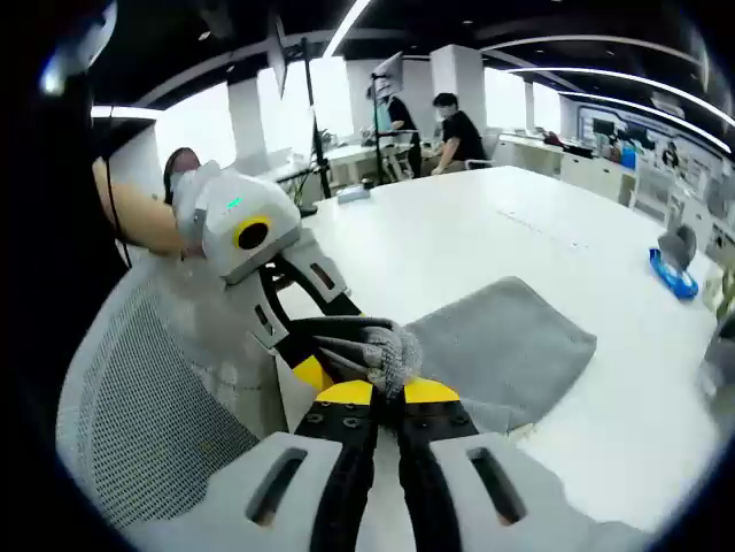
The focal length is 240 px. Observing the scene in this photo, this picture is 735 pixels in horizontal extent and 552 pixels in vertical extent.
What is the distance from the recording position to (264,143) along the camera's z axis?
3.672 m

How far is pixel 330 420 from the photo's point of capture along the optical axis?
68mm

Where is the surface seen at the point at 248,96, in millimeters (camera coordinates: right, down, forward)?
(-2450, -3187, 3135)

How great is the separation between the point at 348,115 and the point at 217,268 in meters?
4.831

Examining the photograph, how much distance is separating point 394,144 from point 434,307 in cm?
234.0

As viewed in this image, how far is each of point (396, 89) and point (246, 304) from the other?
1.991m

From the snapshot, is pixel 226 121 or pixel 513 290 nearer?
pixel 513 290

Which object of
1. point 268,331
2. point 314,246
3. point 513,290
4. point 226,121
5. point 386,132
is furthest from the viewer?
point 226,121

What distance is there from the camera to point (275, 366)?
10.84 inches

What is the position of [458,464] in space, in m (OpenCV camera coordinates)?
(0.020, 0.049, 0.044)

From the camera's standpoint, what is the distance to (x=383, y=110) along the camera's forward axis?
1.758 meters

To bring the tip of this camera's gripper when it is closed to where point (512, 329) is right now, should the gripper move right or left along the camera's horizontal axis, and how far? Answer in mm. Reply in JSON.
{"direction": "right", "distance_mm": 155}

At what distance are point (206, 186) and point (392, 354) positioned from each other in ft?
0.507

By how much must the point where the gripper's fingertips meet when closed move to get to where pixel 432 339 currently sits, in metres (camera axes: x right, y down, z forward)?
(0.050, 0.031, 0.150)

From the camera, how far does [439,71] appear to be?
336.9 centimetres

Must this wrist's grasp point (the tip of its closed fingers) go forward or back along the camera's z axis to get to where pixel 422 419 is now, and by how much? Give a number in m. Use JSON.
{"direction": "back", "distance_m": 0.058}

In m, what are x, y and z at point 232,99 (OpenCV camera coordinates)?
(-2.766, -3.144, 3.048)

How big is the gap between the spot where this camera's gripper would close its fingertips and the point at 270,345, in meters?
0.100

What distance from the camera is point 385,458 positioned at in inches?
6.62

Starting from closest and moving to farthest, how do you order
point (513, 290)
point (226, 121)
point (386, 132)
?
point (513, 290), point (386, 132), point (226, 121)

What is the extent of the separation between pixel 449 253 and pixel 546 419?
1.081ft

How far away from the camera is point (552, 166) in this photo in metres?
2.270

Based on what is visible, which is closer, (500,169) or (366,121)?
(500,169)

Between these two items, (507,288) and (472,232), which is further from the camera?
(472,232)

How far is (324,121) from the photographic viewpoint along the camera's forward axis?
12.558 ft

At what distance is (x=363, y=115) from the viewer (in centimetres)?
405.0

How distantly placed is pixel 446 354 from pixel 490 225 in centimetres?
37.1
